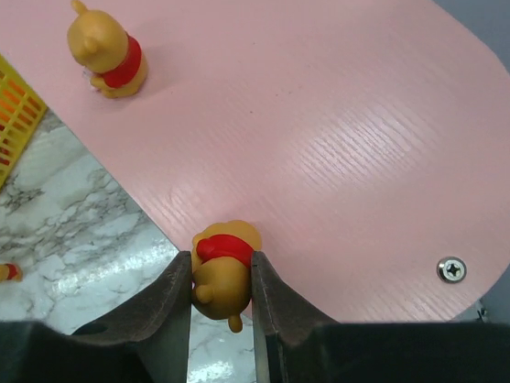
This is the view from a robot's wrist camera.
(1) how far away is the orange-yellow toy near (100,44) from the camera in this shot
Answer in a sentence.
Solution: As far as I can tell, the orange-yellow toy near (100,44) is 156 mm from the camera.
(2) Let me know the length of the orange-yellow toy near (100,44). Answer in a sentence.
Solution: A ruler laid along the orange-yellow toy near (100,44) would read about 44 mm.
(3) Tell me if the orange-yellow toy near (100,44) is wider than 40 mm. Answer yes or no.
Solution: no
(4) Next, the distance between the orange bear figurine near (223,248) and the orange-yellow toy near (100,44). Answer in a sentence.
Solution: The 3D distance between the orange bear figurine near (223,248) and the orange-yellow toy near (100,44) comes to 104 mm.
(5) What distance is the orange bear figurine near (223,248) from the camera at? Answer in a sentence.
Solution: From the viewpoint of this photo, the orange bear figurine near (223,248) is 144 mm away.
